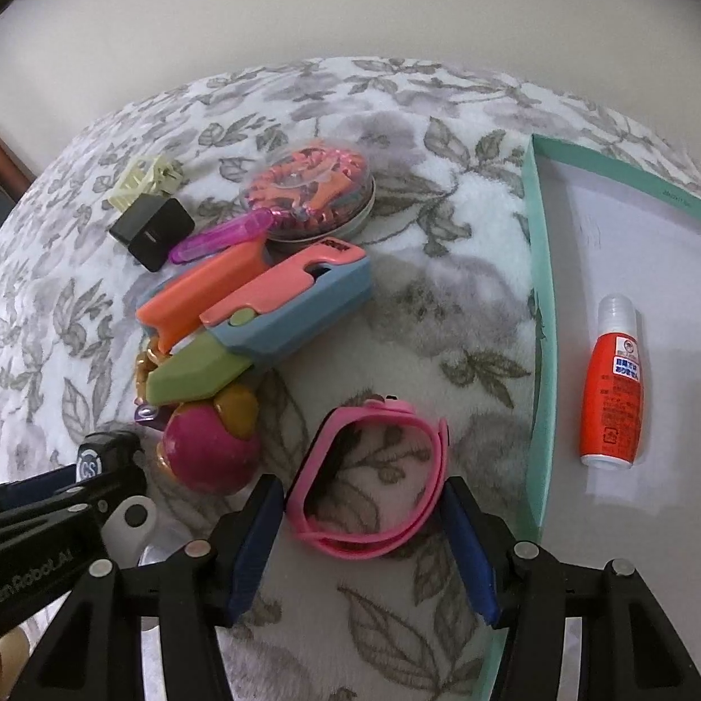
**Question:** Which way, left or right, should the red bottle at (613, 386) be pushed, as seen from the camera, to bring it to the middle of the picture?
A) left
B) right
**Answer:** A) left

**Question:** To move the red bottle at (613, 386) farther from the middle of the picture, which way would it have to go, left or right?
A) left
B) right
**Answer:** B) right

